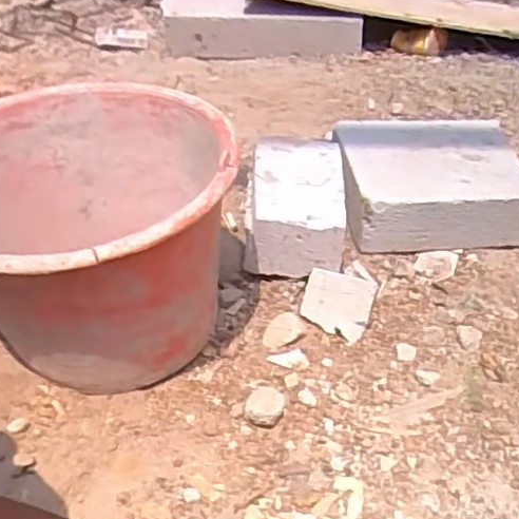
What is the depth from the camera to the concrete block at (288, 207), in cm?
77.9
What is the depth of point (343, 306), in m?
0.70
